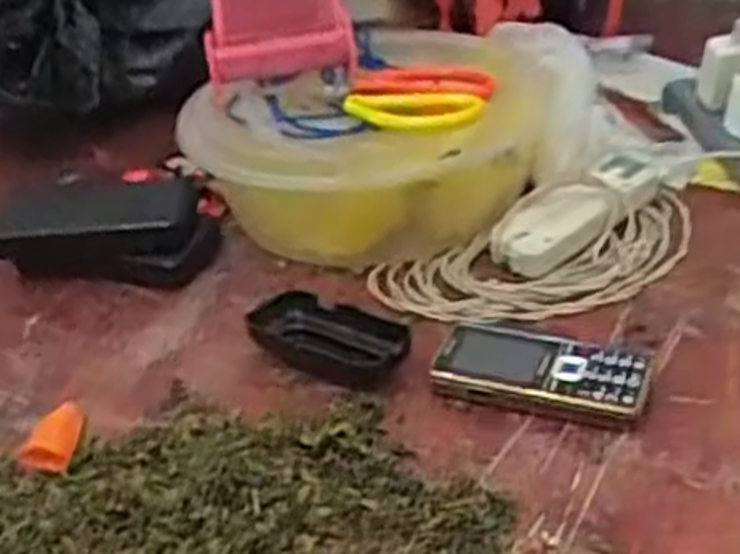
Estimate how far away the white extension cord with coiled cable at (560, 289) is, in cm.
72.5
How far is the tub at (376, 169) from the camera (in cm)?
81.8
